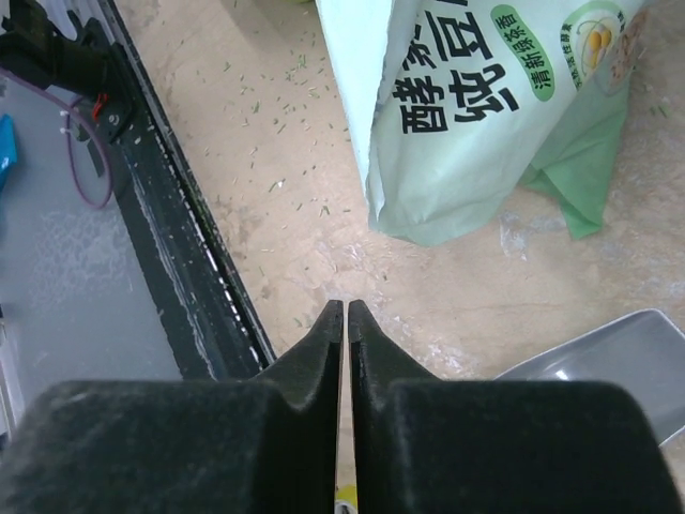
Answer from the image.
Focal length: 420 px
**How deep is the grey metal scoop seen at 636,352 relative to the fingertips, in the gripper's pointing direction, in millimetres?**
Approx. 28 millimetres.

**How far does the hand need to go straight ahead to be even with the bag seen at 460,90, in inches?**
Approx. 3 inches.

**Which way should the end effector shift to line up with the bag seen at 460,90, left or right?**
Right.

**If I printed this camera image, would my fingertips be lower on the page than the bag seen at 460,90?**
Yes.

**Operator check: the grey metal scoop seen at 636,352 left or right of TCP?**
Right.

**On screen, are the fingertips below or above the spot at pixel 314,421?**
Above.

